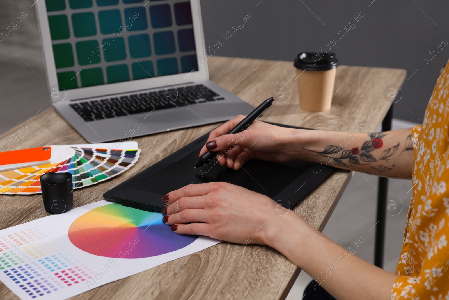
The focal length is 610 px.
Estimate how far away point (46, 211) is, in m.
0.825
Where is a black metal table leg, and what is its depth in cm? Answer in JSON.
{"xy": [382, 204], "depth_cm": 138.9}
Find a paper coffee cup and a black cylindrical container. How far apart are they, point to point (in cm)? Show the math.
Paper coffee cup: pixel (315, 80), depth ~ 107.8 cm
Black cylindrical container: pixel (57, 192), depth ~ 80.7 cm
Gap in the image plane ~ 42.4 cm
Depth gap = 107.8 - 80.7 = 27.1 cm
Straight-line distance = sqrt(gap in the image plane**2 + depth gap**2) = sqrt(42.4**2 + 27.1**2) = 50.3 cm
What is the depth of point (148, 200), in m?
0.825
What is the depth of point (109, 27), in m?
1.116
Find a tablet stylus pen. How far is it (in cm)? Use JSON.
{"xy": [238, 128], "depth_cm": 93.3}
